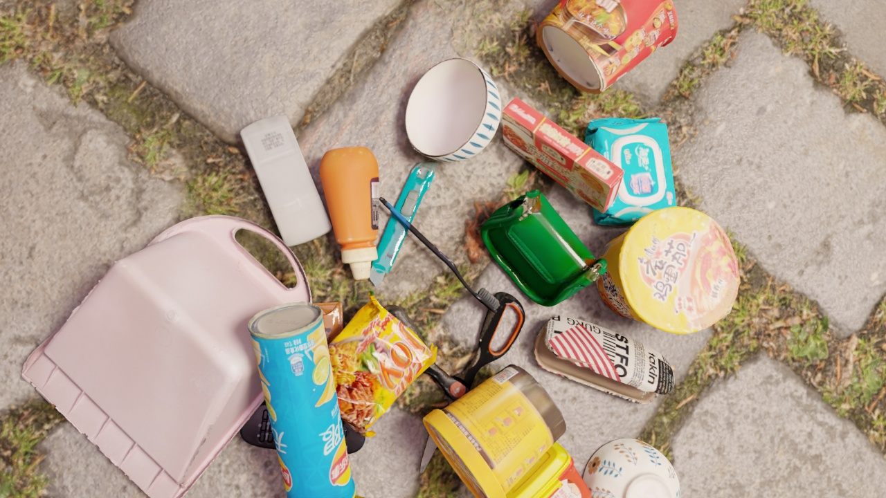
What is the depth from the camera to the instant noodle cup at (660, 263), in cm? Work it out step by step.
Edge pixels: (597, 279), (739, 279)
True span parallel to the image plane ≈ 16.4 cm
Apparent span = 739 - 597 = 142 px
Focal length ≈ 640 px
Depth = focal length × true span / apparent span = 640 × 16.4 / 142 = 73.9 cm
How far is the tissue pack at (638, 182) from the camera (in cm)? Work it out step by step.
Edge pixels: (630, 118), (630, 224)
True span parallel to the image plane ≈ 12.9 cm
Apparent span = 224 - 118 = 106 px
Depth = focal length × true span / apparent span = 640 × 12.9 / 106 = 77.9 cm
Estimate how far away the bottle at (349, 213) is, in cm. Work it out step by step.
Edge pixels: (355, 146), (355, 279)
True span parallel to the image plane ≈ 15.1 cm
Apparent span = 279 - 146 = 133 px
Depth = focal length × true span / apparent span = 640 × 15.1 / 133 = 72.7 cm
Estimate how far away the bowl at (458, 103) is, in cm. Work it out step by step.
Edge pixels: (455, 57), (455, 161)
True span parallel to the image plane ≈ 12.0 cm
Apparent span = 161 - 57 = 104 px
Depth = focal length × true span / apparent span = 640 × 12.0 / 104 = 73.8 cm
